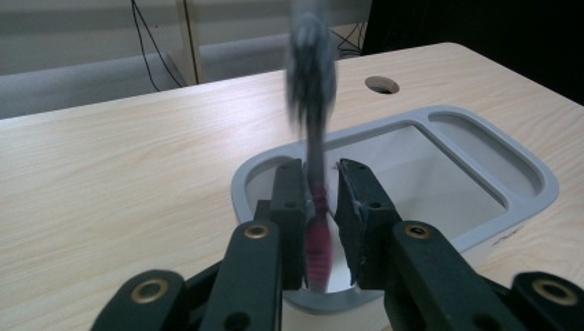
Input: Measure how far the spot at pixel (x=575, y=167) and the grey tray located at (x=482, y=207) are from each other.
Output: approx 288 millimetres
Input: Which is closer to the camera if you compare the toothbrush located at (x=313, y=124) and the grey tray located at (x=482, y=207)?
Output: The toothbrush is in front.
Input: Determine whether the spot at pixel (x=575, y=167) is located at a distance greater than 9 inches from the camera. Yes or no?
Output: yes
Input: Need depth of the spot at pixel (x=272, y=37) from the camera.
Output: The depth is 1794 millimetres.
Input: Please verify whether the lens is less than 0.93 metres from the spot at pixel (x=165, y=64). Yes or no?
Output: no
